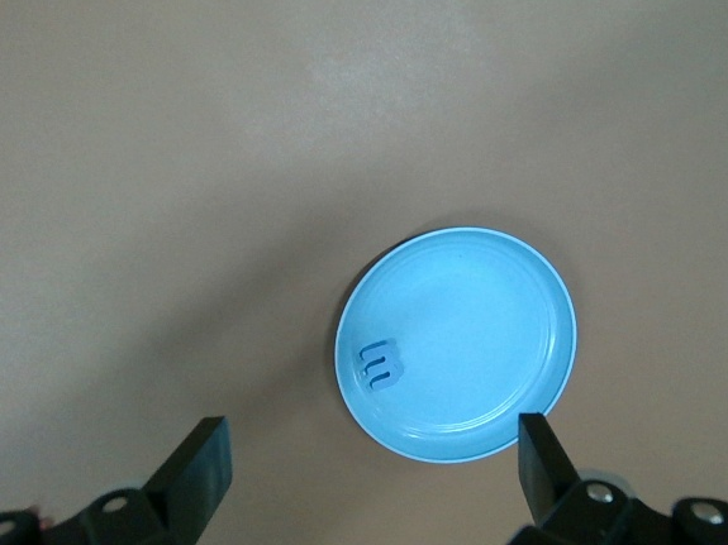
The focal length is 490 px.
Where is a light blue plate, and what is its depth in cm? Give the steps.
Location: (457, 342)
Endpoints: (363, 428), (545, 261)
Size in the image = √((545 − 363)² + (428 − 261)²) = 247 px
True size ≈ 19.6 cm
Distance from the camera = focal length × true size / size in the image = 490 × 19.6 / 247 = 38.9 cm
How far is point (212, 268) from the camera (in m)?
0.37
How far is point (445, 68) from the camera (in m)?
0.37
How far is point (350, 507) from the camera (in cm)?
42.3
